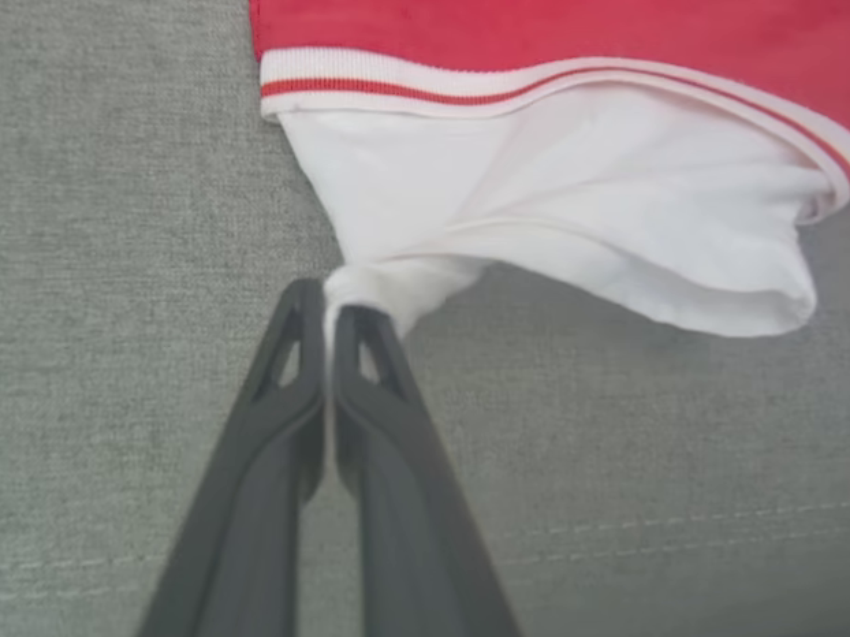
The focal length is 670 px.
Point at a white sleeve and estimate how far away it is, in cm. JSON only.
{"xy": [577, 202], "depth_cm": 15.0}
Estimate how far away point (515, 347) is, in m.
0.17
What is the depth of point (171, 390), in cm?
15.0
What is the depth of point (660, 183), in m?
0.15
